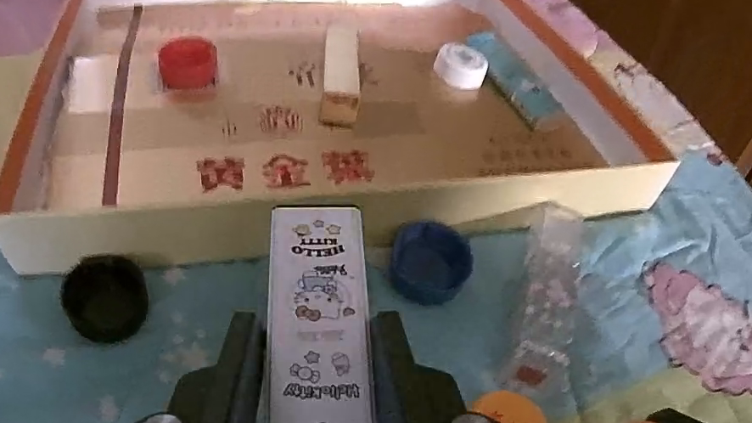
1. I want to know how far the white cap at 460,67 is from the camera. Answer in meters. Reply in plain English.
Seen from the camera, the white cap at 460,67 lies at a depth of 0.276 m.
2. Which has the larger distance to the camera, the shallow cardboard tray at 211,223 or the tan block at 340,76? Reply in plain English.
Comparing the tan block at 340,76 and the shallow cardboard tray at 211,223, the more distant object is the tan block.
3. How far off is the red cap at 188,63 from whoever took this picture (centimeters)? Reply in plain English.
From the lens, the red cap at 188,63 is about 24.6 cm away.
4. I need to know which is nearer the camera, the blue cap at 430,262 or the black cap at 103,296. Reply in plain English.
In the depth comparison of the blue cap at 430,262 and the black cap at 103,296, the closer one is the black cap.
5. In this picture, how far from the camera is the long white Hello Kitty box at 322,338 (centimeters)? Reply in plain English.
Looking through the camera, the long white Hello Kitty box at 322,338 is about 11.8 cm away.
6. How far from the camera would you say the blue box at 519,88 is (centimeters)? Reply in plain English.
From the lens, the blue box at 519,88 is about 27.6 cm away.
